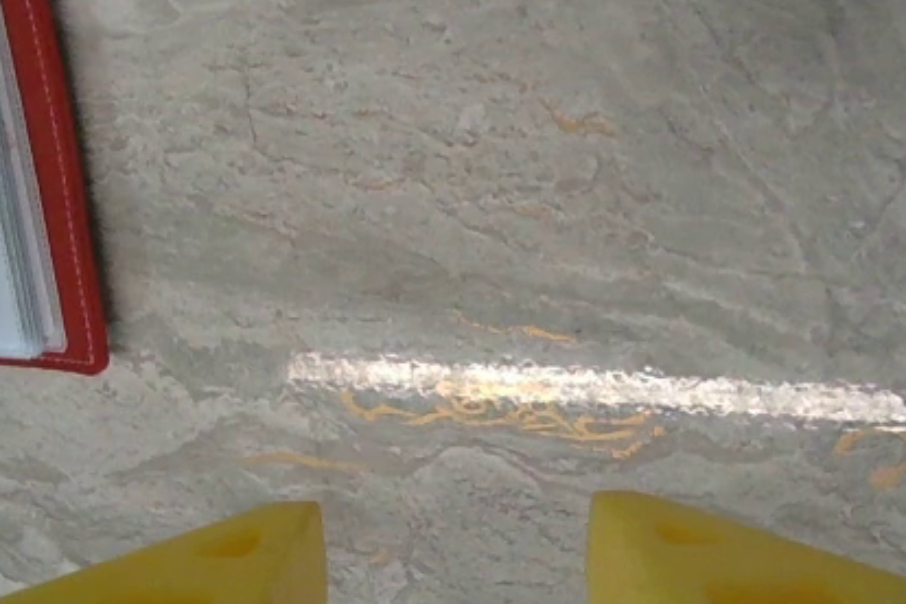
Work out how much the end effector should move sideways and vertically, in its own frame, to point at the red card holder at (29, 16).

Left by 0.104 metres / up by 0.026 metres.

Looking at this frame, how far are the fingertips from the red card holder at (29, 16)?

0.177 metres.

